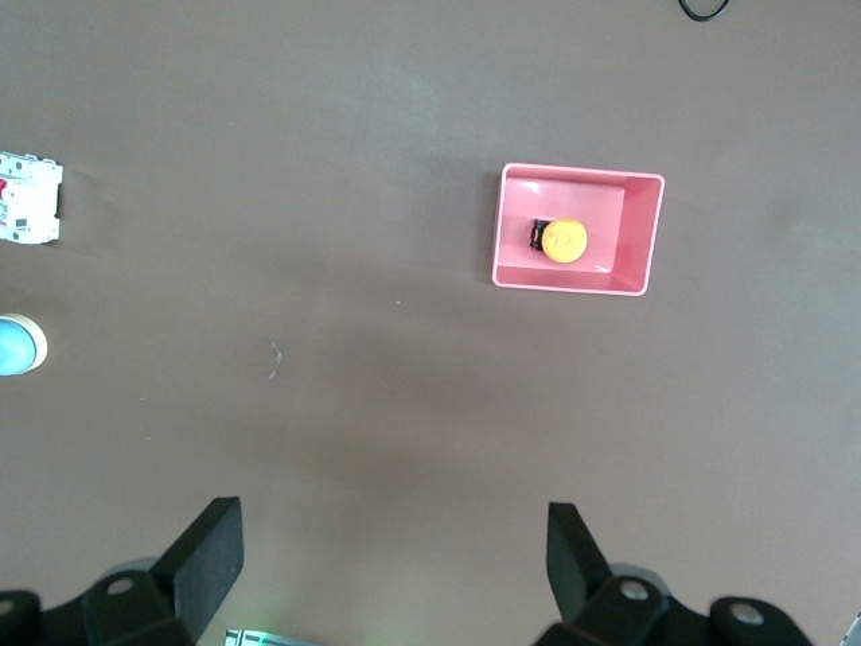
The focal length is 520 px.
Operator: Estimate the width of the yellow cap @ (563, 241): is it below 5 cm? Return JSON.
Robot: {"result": true}
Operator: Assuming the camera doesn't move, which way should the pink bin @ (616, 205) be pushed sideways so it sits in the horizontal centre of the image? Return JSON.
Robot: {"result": "left"}
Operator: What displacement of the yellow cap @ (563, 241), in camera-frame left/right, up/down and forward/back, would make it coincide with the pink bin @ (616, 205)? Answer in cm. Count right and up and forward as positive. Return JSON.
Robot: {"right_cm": 7.3, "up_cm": 4.9, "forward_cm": 7.3}
